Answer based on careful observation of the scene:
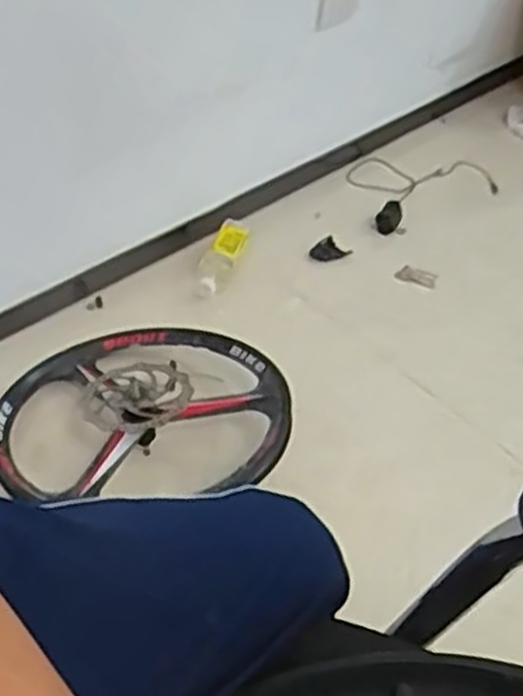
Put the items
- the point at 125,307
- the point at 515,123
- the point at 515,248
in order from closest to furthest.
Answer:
the point at 125,307 < the point at 515,248 < the point at 515,123

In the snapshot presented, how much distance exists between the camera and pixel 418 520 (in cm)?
128.7

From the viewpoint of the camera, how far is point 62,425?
1.223 meters

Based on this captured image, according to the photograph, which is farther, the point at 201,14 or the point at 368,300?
the point at 368,300

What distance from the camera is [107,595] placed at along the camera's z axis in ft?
1.608

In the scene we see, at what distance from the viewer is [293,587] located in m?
0.530

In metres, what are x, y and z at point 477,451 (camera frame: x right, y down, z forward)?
(0.332, 0.163, 1.298)

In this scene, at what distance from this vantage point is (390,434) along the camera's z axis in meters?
1.343

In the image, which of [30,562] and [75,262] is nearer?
[30,562]

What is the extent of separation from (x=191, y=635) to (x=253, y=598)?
48 millimetres

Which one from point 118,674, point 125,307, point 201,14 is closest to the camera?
point 118,674

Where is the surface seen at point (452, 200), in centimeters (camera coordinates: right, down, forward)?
(38.1, -28.4, 178.9)

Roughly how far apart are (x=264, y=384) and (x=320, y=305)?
0.354 metres

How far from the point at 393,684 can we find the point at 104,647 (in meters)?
0.174

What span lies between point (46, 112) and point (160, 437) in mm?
462

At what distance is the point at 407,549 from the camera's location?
50.33 inches

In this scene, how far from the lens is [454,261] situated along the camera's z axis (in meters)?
1.615

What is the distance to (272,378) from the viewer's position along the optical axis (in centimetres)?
118.9

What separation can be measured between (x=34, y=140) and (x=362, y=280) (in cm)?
73.1

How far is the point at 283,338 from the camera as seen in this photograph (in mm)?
1453

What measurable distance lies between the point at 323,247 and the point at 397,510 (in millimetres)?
525

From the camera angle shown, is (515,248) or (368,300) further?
(515,248)

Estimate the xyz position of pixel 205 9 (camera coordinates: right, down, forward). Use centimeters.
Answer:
(-6.7, -37.9, 104.0)
